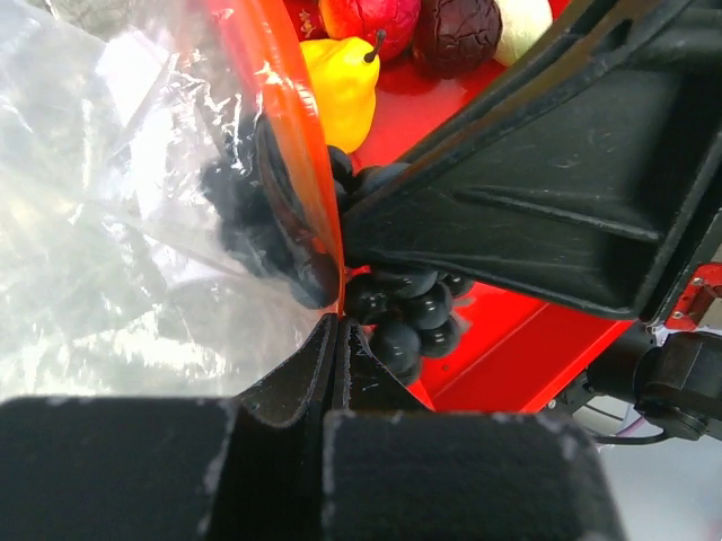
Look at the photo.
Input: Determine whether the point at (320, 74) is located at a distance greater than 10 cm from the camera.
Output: Yes
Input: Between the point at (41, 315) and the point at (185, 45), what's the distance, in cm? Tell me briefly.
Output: Somewhere around 19.1 cm.
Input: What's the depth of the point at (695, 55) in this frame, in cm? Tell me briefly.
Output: 8.3 cm from the camera.
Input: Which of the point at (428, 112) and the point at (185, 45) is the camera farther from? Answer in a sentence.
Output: It would be the point at (428, 112).
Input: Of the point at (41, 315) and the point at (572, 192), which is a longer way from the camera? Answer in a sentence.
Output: That's the point at (41, 315).
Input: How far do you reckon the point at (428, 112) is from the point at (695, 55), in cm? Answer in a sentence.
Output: The distance is about 29.5 cm.
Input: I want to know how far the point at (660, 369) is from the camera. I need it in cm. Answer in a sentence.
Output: It's 38.5 cm away.
